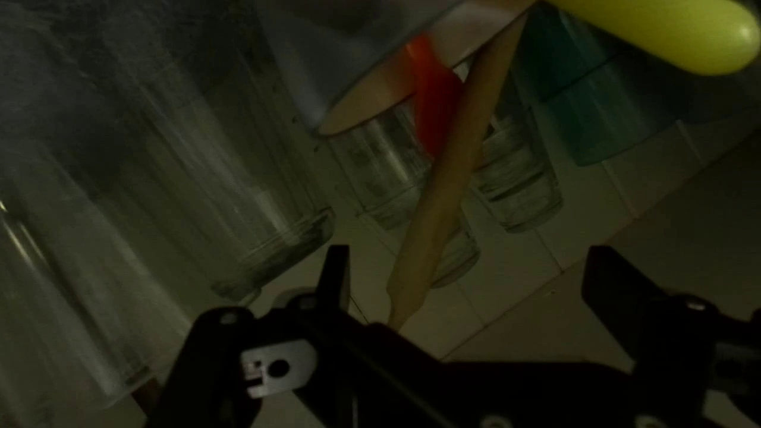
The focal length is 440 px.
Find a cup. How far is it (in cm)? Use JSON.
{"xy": [357, 53], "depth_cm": 9.9}
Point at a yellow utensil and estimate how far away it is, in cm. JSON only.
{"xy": [684, 32], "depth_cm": 8.8}
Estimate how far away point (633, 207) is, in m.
0.375
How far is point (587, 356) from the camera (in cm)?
27.9
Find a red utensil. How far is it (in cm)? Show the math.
Position in the image: (437, 100)
Edges: (432, 44), (443, 144)
Size in pixels = √((443 - 432)² + (144 - 44)²) = 101 px
Physical size ≈ 4.0 cm
Distance = focal length · physical size / size in pixels = 440 · 4.0 / 101 = 17.4 cm
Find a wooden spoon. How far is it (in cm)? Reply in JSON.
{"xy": [450, 173], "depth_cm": 17.3}
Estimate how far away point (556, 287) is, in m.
0.357
